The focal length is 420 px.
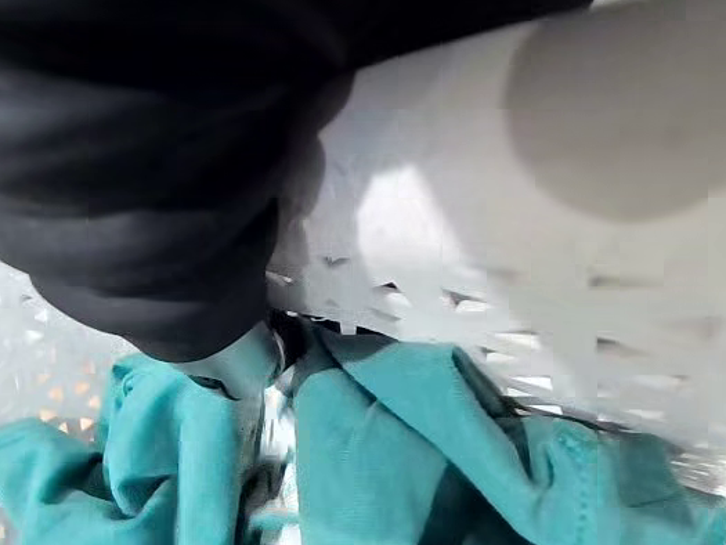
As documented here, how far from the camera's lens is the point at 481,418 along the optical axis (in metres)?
0.089

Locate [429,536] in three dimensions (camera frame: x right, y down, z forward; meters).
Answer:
(0.015, 0.059, 0.094)

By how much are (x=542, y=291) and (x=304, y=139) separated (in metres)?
0.042

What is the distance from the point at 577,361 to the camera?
7.3 cm

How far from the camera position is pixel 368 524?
0.300 feet

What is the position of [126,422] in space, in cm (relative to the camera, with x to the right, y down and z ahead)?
(-7.7, 4.9, 13.2)

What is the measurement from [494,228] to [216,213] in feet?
0.121

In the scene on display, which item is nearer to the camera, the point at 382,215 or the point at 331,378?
the point at 382,215

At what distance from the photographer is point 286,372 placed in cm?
10.3

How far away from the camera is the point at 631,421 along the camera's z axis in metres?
0.083

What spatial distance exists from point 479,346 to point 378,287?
0.024 metres

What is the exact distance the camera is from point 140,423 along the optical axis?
0.432 feet

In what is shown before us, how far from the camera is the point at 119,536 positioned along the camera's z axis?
0.123 m

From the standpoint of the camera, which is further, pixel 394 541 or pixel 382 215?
pixel 394 541

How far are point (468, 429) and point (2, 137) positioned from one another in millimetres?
89

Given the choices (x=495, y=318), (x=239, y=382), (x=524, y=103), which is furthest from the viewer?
(x=239, y=382)

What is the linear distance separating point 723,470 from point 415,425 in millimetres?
70

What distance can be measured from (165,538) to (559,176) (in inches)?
5.66

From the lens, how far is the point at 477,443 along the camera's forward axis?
0.088 m

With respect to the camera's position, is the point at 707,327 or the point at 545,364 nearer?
the point at 707,327

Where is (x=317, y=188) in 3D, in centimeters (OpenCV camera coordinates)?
(-0.7, -1.3, 6.7)

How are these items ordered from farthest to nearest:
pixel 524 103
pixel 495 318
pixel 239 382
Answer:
pixel 239 382 > pixel 495 318 > pixel 524 103

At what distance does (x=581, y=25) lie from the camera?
0.045m
